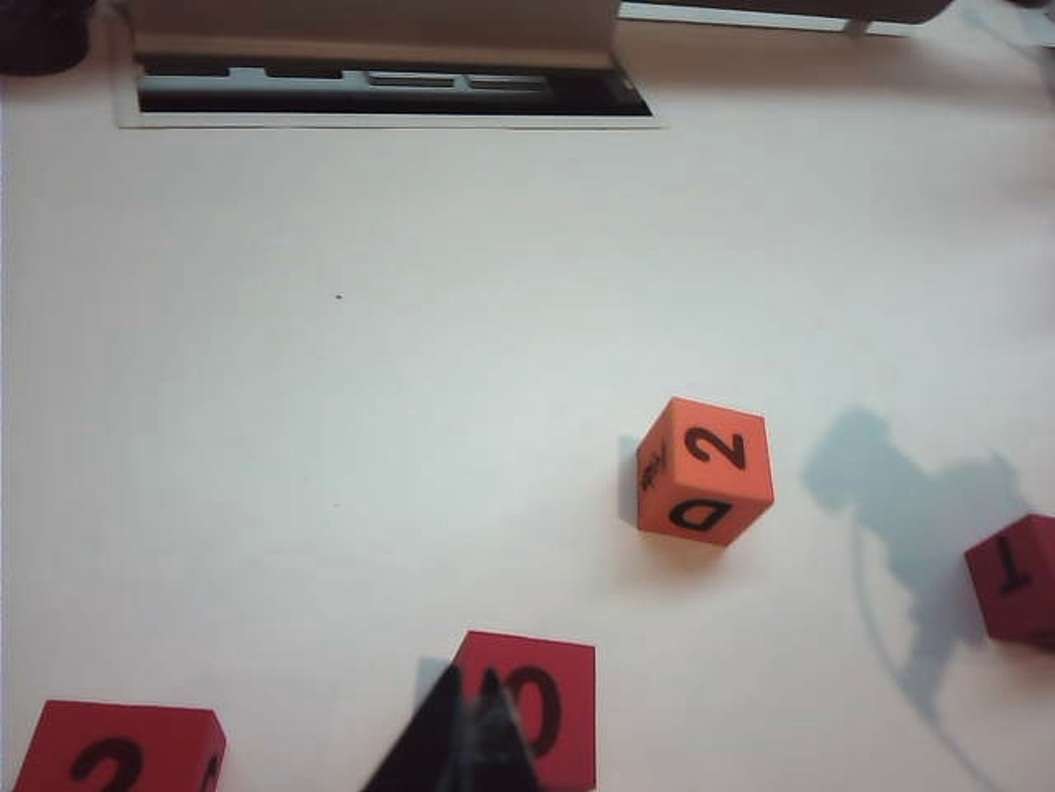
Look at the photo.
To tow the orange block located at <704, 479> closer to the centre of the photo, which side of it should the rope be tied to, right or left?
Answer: left
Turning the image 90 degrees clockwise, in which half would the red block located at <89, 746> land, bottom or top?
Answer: top
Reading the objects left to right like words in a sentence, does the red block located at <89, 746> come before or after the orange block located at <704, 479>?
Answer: before
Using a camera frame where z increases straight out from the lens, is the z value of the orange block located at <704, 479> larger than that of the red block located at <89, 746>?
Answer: yes
